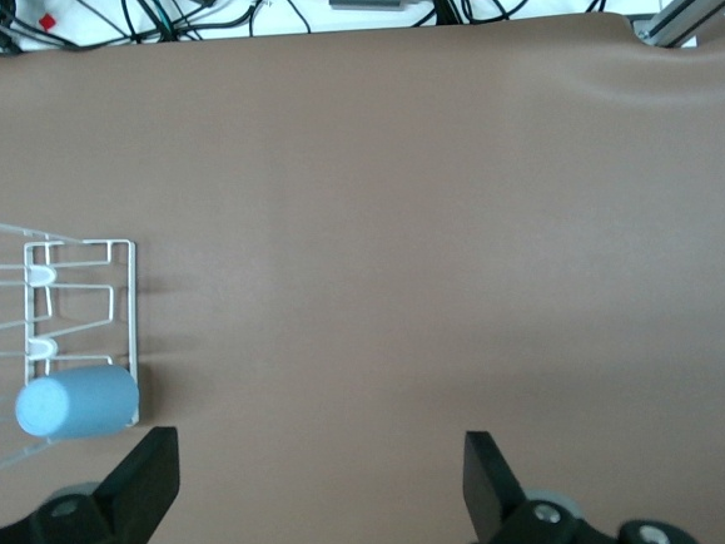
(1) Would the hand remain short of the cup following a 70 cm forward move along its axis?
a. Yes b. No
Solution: b
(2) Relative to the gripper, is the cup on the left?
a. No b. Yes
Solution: b
